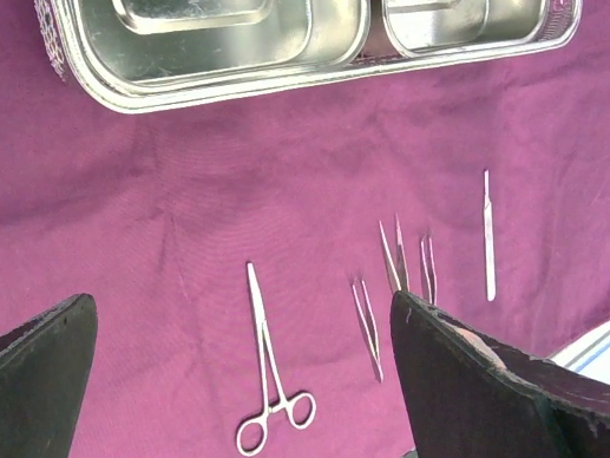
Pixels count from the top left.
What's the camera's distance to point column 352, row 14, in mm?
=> 287
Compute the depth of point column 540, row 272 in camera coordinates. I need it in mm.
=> 536
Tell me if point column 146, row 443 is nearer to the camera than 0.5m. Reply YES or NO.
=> YES
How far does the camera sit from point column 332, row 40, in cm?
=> 29.7
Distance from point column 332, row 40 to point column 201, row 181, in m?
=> 0.110
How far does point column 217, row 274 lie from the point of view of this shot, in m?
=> 0.314
